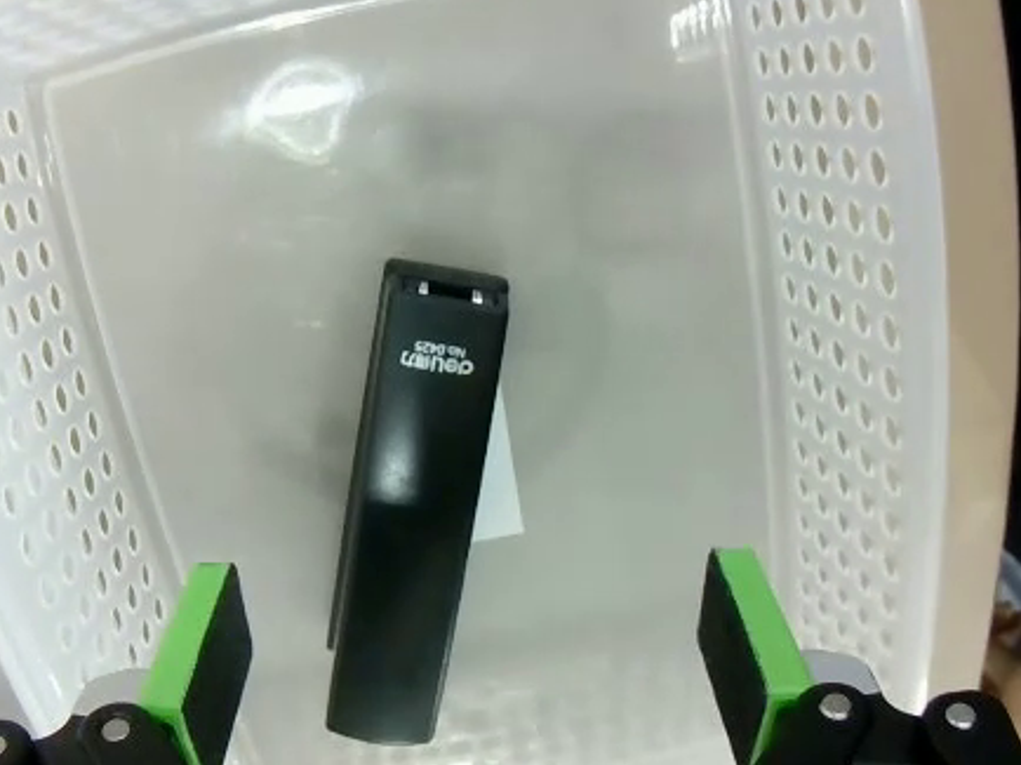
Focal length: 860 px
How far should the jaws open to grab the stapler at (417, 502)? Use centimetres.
Something like 2.9 cm.
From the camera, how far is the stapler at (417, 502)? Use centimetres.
Roughly 19.6 cm from the viewpoint.
